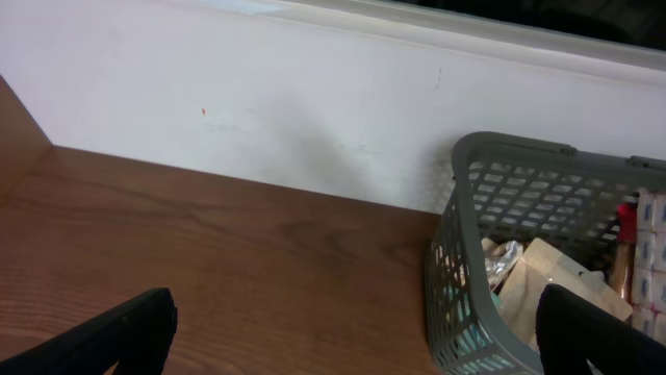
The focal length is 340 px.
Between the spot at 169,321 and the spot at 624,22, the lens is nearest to the spot at 169,321.
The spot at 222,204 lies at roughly 0.670 m from the camera.
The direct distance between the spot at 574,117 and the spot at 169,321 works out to 0.575 m.
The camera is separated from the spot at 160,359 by 0.094 m.
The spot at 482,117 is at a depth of 0.511 m.
